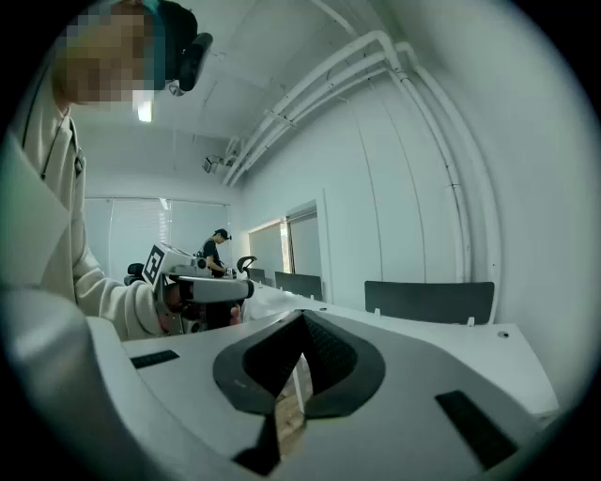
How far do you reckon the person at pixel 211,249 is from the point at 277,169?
Somewhere around 157 centimeters.

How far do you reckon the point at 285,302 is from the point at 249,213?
Somewhere around 202 centimeters.

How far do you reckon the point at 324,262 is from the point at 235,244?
Somewhere around 226 centimeters.

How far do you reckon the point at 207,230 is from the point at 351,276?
Somewhere around 278 centimeters.

